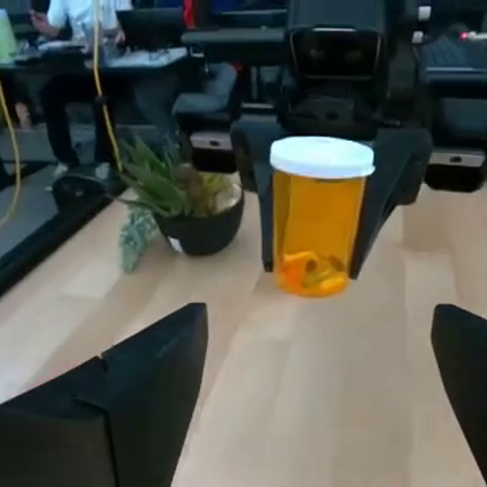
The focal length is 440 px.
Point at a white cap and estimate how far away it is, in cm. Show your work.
Pixel: (323, 157)
Opposite edges: (271, 157), (372, 157)
Span in pixels = 372 - 271 = 101 px
Actual span: about 4.2 cm
Depth = focal length * actual span / span in pixels = 440 * 4.2 / 101 = 18.3 cm
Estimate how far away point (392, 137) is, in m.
0.229
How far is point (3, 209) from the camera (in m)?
2.374
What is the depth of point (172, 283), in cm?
43.2
